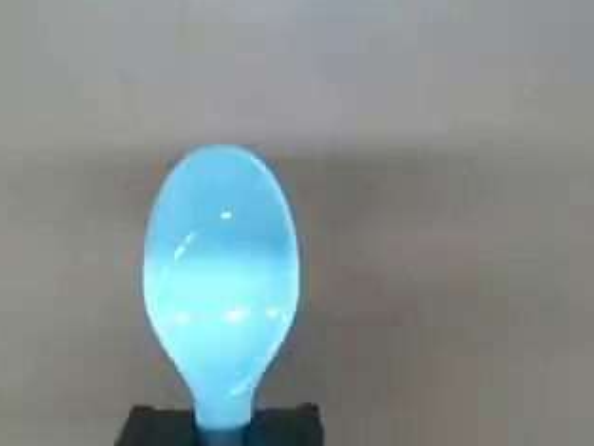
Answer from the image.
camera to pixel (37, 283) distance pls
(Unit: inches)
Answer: 12.1 in
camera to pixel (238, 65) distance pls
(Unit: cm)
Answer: 29.0 cm
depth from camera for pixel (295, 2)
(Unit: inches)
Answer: 11.2 in
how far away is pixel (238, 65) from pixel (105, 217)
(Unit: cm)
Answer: 8.3 cm
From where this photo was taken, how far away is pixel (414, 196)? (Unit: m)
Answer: 0.304 m
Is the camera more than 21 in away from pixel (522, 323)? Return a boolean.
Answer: False
